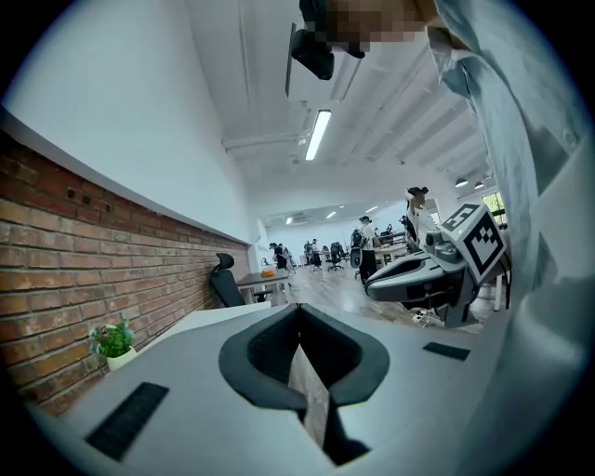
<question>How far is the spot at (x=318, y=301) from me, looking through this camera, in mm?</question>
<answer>roughly 2800 mm</answer>
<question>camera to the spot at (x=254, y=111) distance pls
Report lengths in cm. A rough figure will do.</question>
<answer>roughly 178 cm</answer>
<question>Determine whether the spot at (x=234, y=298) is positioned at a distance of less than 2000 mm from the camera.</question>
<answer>yes</answer>
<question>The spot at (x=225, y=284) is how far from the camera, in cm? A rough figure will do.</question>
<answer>roughly 139 cm</answer>
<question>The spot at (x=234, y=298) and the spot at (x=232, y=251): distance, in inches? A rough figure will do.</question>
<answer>roughly 43 in</answer>
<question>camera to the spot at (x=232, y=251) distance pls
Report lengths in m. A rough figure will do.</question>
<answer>roughly 2.31 m</answer>
